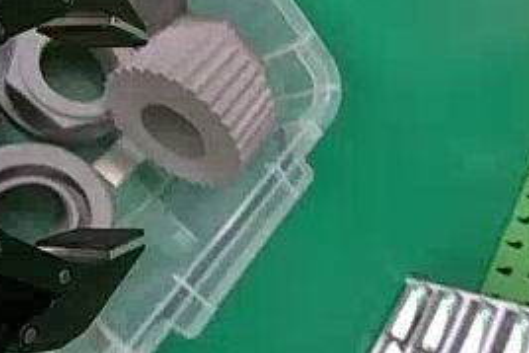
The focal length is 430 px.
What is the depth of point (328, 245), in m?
0.49
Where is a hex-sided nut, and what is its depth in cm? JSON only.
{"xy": [74, 117], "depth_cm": 29.2}
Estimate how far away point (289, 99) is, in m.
0.36
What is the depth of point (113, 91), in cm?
27.8
